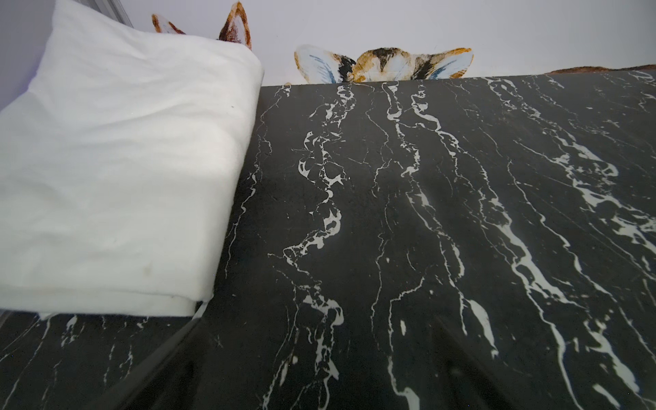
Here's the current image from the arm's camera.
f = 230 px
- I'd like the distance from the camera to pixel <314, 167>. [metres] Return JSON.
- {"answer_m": 0.255}
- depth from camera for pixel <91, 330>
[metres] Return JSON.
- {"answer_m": 0.164}
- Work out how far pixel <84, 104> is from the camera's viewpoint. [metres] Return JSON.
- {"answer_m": 0.197}
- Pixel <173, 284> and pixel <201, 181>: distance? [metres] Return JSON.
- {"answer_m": 0.068}
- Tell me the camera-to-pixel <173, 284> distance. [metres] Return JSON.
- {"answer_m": 0.140}
